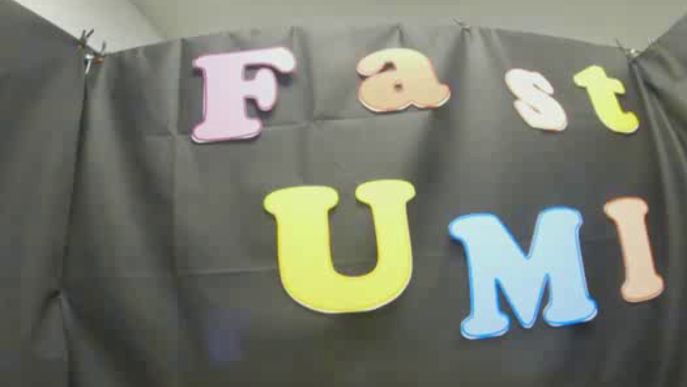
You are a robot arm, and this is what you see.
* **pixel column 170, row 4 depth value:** 2587 millimeters
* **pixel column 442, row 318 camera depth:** 891 millimeters
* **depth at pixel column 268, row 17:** 2807 millimeters
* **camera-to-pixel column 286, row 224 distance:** 953 millimeters
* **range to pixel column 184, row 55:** 1202 millimeters
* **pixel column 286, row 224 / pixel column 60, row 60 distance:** 959 millimeters
